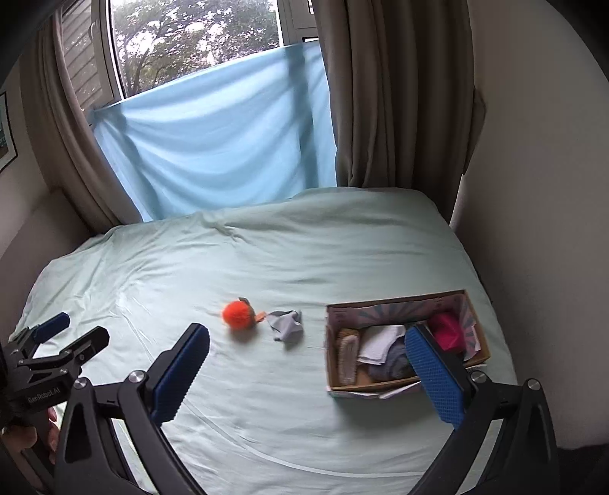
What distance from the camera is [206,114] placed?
2.732ft

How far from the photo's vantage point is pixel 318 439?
362 mm

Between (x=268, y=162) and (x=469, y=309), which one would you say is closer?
(x=469, y=309)

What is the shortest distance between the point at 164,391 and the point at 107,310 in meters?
0.913

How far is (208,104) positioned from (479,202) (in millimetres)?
1188

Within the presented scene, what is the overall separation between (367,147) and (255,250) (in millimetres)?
531

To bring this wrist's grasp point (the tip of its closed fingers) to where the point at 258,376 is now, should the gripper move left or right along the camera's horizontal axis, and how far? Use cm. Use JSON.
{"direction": "left", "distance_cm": 10.6}

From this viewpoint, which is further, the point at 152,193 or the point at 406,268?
the point at 152,193

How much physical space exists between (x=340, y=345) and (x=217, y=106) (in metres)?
1.029

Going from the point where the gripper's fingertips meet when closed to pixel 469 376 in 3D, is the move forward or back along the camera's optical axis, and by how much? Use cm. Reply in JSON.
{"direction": "back", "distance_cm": 6.4}

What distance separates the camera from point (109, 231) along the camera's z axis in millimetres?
948

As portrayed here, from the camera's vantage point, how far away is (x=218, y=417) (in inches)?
15.97

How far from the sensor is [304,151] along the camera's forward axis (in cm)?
99.1

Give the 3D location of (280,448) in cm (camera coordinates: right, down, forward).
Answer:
(-4.9, 37.4, 35.3)

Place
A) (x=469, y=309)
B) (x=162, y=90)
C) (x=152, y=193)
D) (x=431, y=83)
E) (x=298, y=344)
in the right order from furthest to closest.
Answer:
(x=152, y=193), (x=162, y=90), (x=431, y=83), (x=298, y=344), (x=469, y=309)

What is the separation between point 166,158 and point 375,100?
3.321 feet

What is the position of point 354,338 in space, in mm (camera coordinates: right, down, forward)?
(100, 157, 445)

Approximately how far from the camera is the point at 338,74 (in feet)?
1.858

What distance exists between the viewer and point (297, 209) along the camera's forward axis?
0.791 m

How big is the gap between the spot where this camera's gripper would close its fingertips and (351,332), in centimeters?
36.0

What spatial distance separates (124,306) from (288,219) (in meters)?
0.680

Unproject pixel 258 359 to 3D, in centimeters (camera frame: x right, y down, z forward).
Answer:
(-10.8, 22.9, 50.3)

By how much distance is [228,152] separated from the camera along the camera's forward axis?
0.976 meters

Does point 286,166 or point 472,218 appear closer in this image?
point 472,218

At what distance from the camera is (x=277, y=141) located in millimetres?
952

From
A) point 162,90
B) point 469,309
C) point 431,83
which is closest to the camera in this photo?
point 469,309

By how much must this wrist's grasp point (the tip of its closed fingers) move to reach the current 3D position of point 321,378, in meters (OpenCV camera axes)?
(0.035, 0.215, 0.327)
